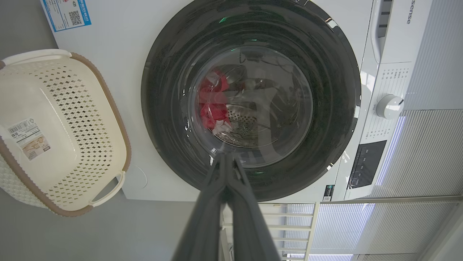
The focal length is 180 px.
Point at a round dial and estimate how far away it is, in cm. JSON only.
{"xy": [389, 107], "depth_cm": 35.2}
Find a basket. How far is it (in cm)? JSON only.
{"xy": [65, 146], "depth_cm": 40.8}
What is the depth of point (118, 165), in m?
0.429
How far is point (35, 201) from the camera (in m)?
0.261
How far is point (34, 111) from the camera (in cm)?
34.5
